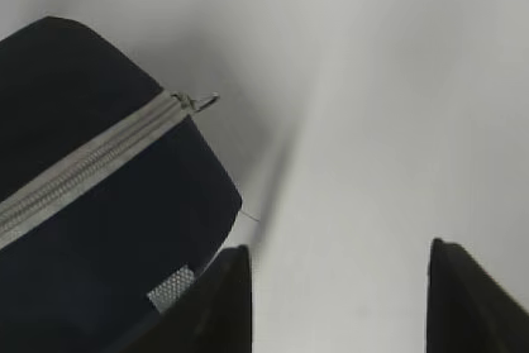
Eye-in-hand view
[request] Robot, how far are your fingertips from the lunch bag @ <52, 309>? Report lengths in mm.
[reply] The lunch bag @ <52, 309> is 186 mm away.
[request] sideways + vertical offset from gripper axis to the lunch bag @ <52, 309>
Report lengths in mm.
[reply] Move 116 mm to the left and 91 mm down.
